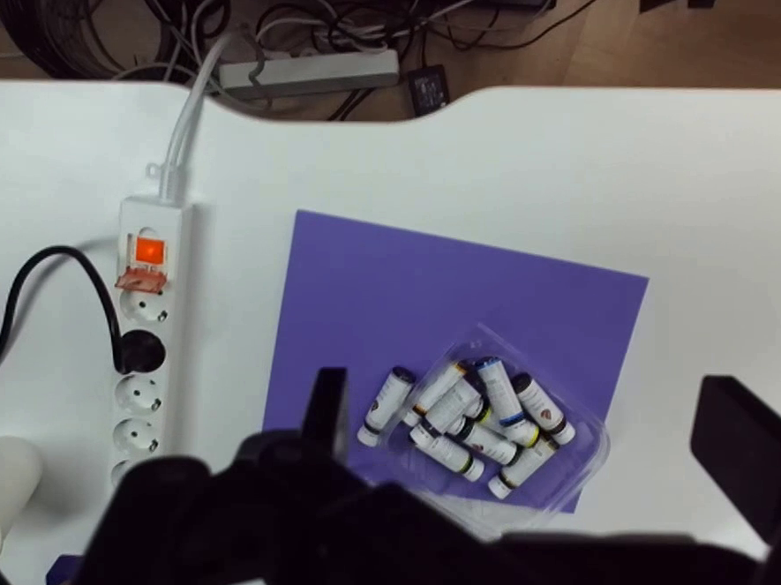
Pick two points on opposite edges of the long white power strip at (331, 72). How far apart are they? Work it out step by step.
Real size ≈ 31.4 cm
Endpoints: (221, 83), (399, 66)
Size in the image = √((399 - 221)² + (83 - 66)²) = 179 px
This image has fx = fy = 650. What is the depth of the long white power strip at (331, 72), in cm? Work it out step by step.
Distance from the camera = focal length · real size / size in the image = 650 · 31.4 / 179 = 114.0 cm
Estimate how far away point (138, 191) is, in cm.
54.1
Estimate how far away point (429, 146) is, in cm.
54.7
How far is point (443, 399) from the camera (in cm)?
58.7
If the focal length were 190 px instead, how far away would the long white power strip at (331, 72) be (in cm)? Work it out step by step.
Distance from the camera = focal length · real size / size in the image = 190 · 31.4 / 179 = 33.3 cm
